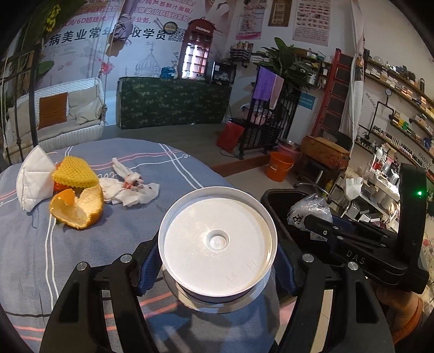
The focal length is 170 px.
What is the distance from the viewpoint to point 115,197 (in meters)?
0.265

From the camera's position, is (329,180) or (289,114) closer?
(329,180)

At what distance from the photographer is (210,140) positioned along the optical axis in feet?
6.839

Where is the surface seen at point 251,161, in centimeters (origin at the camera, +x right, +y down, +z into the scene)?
(37.8, -24.6, 185.1)

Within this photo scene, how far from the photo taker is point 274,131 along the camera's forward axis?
2043 millimetres

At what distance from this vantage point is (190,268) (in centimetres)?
7.3

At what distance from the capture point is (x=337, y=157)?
1.262 metres

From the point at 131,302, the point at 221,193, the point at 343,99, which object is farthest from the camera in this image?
the point at 343,99

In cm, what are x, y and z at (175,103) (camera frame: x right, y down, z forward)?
(-63.3, -117.4, 223.5)

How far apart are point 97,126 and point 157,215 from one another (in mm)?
1277

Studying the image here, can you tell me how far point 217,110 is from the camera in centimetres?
278.0

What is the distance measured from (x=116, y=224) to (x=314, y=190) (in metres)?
1.941

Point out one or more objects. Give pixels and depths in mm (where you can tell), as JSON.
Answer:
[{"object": "round cup", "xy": [217, 244], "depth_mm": 83}, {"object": "white face mask", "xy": [34, 182]}, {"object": "orange peel", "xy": [79, 209], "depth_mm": 204}, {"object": "crumpled white tissue", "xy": [130, 187], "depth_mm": 284}, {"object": "yellow foam net", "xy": [75, 174]}, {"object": "black trash bin", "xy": [274, 195], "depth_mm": 464}]

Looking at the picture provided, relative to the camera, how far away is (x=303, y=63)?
1.559 m

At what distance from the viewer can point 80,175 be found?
23.7cm

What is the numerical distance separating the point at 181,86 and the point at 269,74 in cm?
139.0

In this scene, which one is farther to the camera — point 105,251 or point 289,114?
point 289,114

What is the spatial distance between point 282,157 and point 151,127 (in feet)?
5.914
